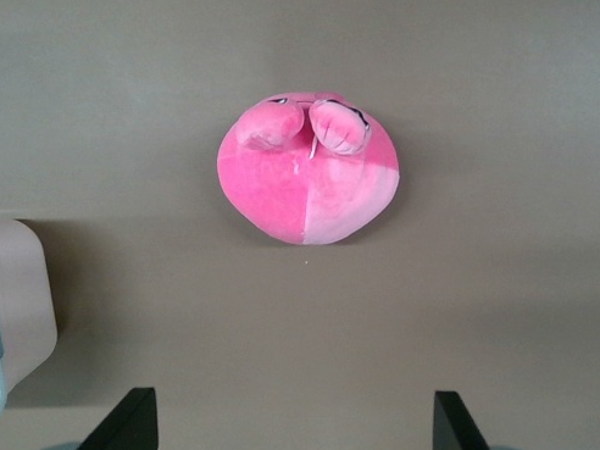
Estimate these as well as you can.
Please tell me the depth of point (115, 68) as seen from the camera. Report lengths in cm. 57.7 centimeters
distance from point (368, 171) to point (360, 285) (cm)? 18.6 centimeters
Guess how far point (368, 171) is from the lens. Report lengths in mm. 444 millimeters
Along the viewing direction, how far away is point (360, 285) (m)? 0.581 meters
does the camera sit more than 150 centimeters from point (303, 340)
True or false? false
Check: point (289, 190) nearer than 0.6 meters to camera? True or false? true
